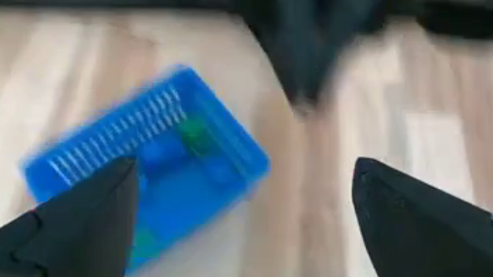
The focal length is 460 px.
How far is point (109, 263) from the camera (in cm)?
8.4
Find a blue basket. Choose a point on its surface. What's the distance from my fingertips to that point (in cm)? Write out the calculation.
Where the fingertips would meet: pixel (251, 176), depth: about 10.9 cm
Blue basket: pixel (201, 162), depth: about 38.5 cm
Forward = object depth - fingertip depth = 38.5 - 10.9 = 27.6 cm
Right of the fingertips: about -1.5 cm
Down from the fingertips: about 3.6 cm
Distance = sqrt(forward^2 + right^2 + down^2) = sqrt(27.6^2 + (-1.5)^2 + 3.6^2) = 27.9 cm
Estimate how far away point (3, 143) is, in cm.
41.9
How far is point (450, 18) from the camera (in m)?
0.214
